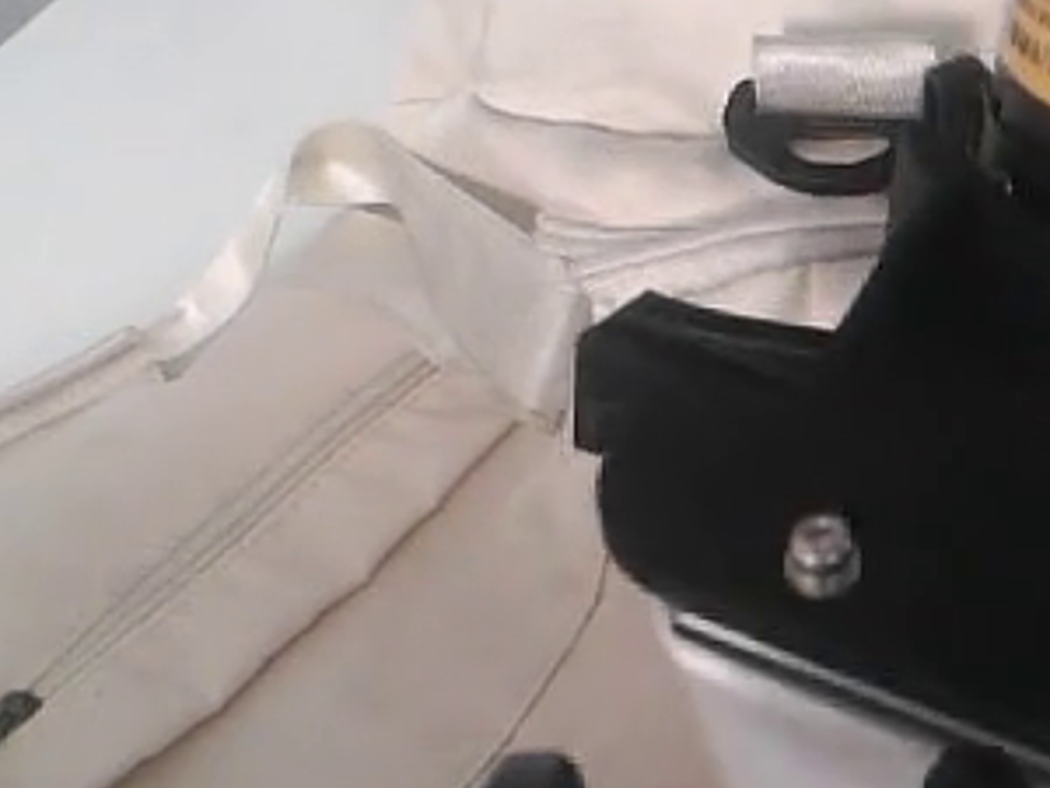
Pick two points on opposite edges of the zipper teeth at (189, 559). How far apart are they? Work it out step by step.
Physical size ≈ 14.4 cm
Edges: (37, 691), (421, 360)
Size in the image = √((421 - 37)² + (691 - 360)²) = 507 px
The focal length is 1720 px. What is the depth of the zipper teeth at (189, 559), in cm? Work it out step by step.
Depth = focal length · physical size / size in the image = 1720 · 14.4 / 507 = 48.9 cm
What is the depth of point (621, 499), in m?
0.158
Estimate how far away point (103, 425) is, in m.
0.540
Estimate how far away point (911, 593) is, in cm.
14.7
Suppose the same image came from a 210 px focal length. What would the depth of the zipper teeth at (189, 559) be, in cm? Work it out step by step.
Depth = focal length · physical size / size in the image = 210 · 14.4 / 507 = 6.0 cm
